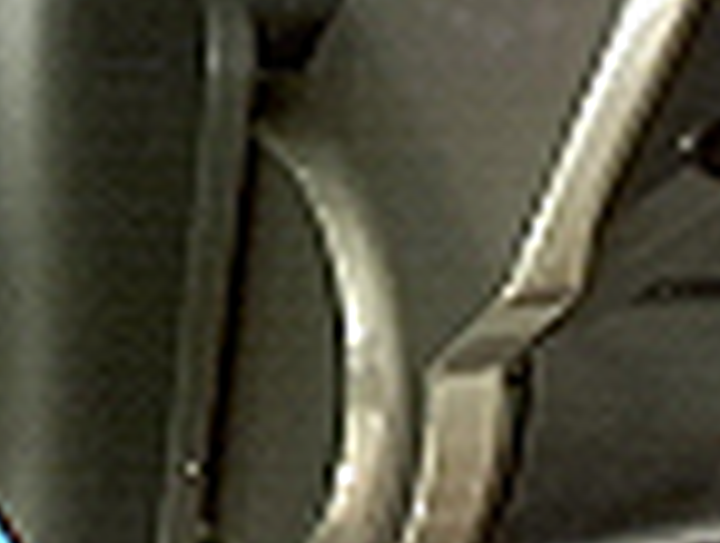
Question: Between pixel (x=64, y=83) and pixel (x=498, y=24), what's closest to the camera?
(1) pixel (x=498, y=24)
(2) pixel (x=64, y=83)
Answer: (1)

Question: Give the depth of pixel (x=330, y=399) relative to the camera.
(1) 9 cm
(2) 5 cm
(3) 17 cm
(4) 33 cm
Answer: (3)

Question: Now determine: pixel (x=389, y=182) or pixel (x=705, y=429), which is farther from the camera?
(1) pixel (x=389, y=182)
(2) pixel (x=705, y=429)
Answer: (2)

